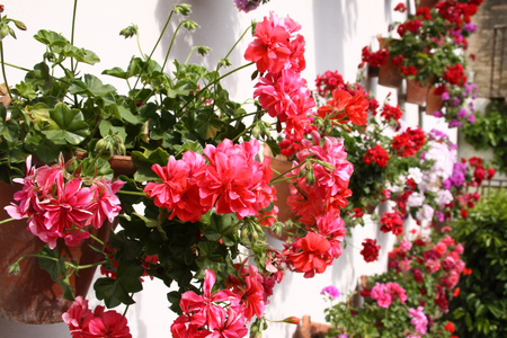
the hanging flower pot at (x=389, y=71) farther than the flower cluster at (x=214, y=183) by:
1575 millimeters
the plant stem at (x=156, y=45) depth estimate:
791 millimeters
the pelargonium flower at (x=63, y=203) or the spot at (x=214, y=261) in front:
the pelargonium flower at (x=63, y=203)
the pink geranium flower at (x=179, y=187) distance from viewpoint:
708 millimeters
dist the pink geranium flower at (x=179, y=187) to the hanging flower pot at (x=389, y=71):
1683 millimeters
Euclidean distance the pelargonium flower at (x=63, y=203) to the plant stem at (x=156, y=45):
215 millimeters
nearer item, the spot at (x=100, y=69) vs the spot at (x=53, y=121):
the spot at (x=53, y=121)
